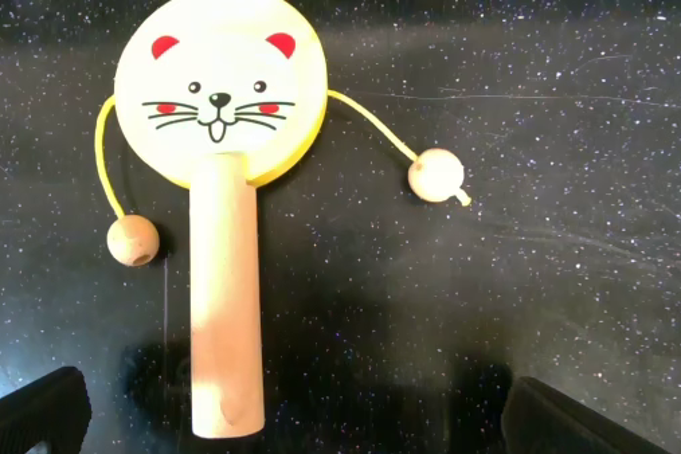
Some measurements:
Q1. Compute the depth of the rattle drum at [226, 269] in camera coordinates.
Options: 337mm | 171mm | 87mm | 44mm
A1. 87mm

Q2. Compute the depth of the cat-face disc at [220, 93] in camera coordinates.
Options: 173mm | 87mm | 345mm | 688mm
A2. 87mm

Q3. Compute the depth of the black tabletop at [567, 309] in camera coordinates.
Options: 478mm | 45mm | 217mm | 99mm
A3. 99mm

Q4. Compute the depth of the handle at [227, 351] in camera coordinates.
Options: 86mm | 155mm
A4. 86mm

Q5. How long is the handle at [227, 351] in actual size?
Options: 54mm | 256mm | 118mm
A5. 54mm

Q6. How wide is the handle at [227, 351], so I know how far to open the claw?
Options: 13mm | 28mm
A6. 13mm

